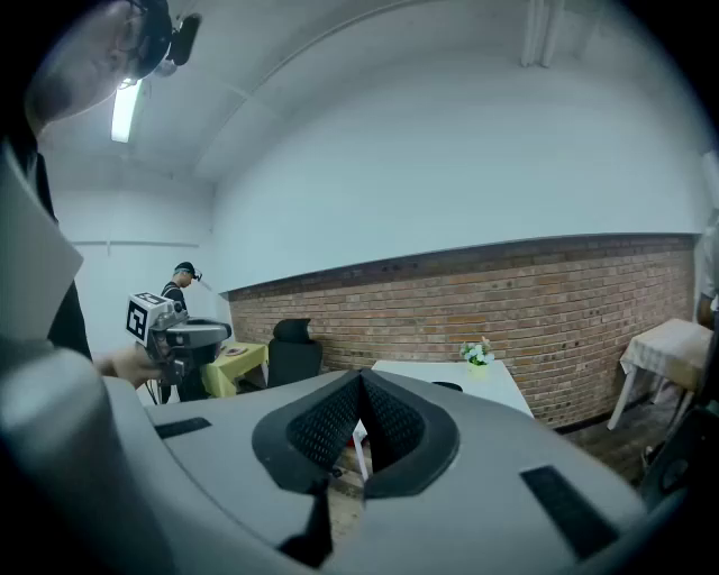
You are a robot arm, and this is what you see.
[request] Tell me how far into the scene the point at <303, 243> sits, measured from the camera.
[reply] about 120.2 cm
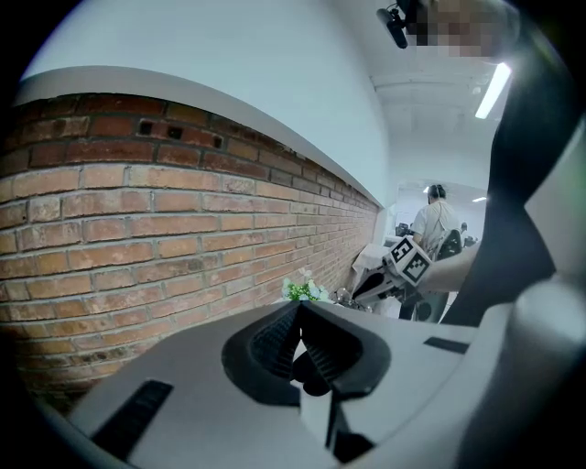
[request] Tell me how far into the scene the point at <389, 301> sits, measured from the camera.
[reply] about 174.0 cm
